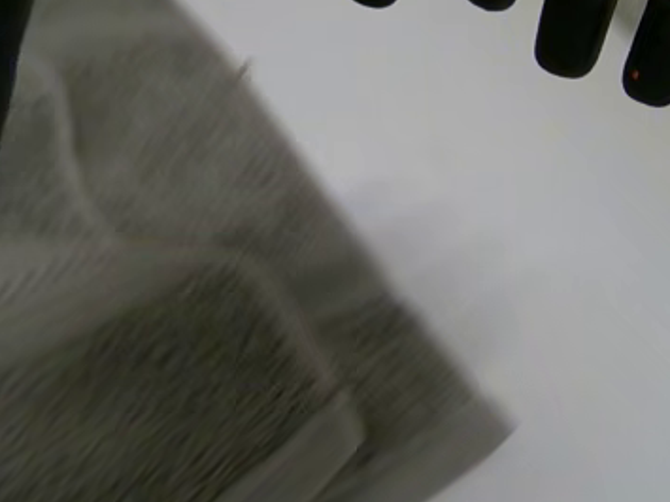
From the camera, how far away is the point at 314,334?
262 millimetres

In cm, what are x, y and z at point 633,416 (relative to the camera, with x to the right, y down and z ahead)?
(12.8, 7.1, 31.6)

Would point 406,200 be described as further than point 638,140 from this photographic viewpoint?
No

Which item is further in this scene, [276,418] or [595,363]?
[595,363]

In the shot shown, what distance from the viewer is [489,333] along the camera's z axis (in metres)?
0.30

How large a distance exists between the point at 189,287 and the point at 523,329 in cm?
14.8

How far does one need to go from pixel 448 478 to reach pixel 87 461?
0.12 m

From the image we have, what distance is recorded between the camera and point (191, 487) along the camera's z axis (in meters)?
0.21

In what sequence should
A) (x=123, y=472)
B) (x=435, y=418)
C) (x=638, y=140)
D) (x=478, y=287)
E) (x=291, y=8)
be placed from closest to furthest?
(x=123, y=472)
(x=435, y=418)
(x=478, y=287)
(x=291, y=8)
(x=638, y=140)

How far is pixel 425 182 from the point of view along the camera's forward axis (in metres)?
0.35

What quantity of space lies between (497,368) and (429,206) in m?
0.08

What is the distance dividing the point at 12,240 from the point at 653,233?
343mm

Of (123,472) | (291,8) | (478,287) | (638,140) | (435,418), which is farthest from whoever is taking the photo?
(638,140)

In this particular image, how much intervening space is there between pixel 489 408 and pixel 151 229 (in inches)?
5.52

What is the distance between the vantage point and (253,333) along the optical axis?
0.812 ft

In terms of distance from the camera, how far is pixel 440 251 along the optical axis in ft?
1.05

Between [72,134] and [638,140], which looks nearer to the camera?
[72,134]

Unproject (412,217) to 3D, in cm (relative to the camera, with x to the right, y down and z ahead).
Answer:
(3.4, -1.4, 32.7)

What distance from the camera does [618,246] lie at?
394 mm

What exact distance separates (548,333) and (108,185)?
0.19 meters

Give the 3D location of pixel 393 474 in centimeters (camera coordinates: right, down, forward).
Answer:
(1.9, 7.3, 24.2)

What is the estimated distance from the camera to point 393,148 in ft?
1.15

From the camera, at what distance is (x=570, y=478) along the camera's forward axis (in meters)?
0.28
